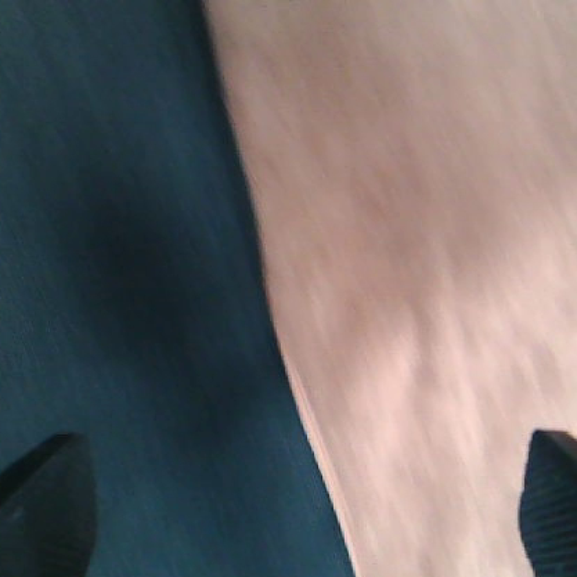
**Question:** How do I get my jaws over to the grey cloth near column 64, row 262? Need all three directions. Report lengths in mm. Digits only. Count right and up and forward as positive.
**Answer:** (-79, 5, 115)

